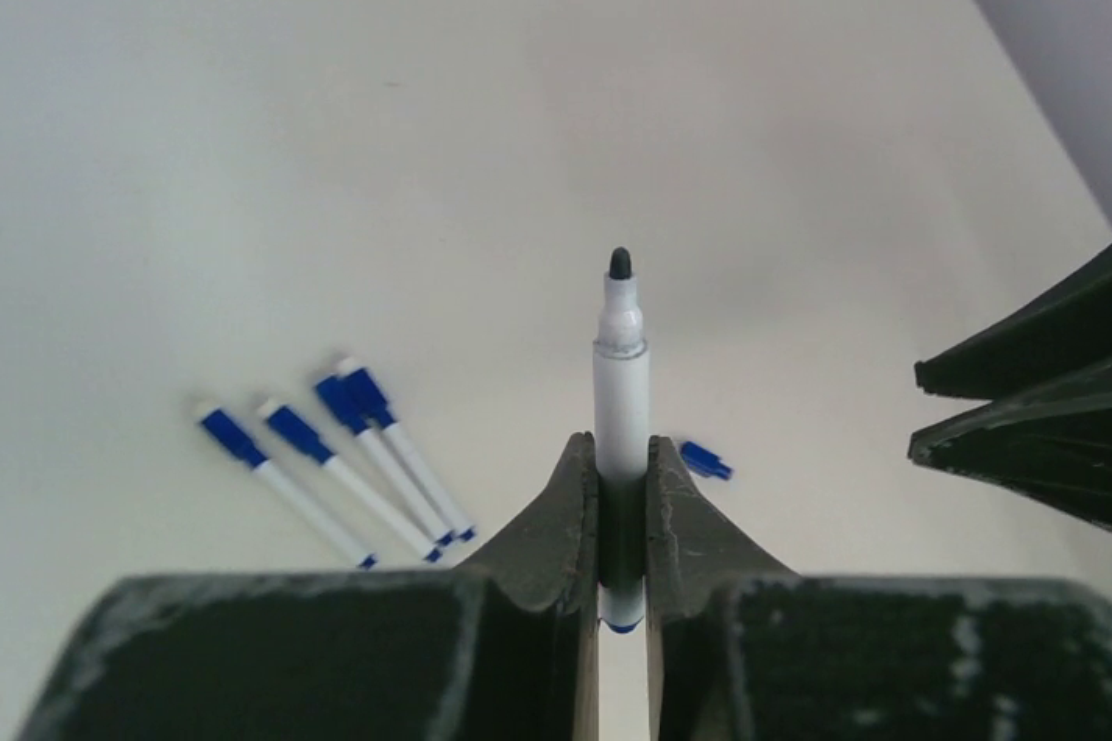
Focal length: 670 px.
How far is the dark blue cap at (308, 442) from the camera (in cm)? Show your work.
True size ≈ 3.5 cm
Endpoints: (273, 411), (328, 460)
Size in the image = √((328 − 273)² + (460 − 411)²) = 74 px
Distance from the camera = focal length × true size ÷ size in the image = 670 × 3.5 ÷ 74 = 31.7 cm
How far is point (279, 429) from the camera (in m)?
0.322
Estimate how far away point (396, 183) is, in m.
0.401
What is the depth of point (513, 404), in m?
0.379
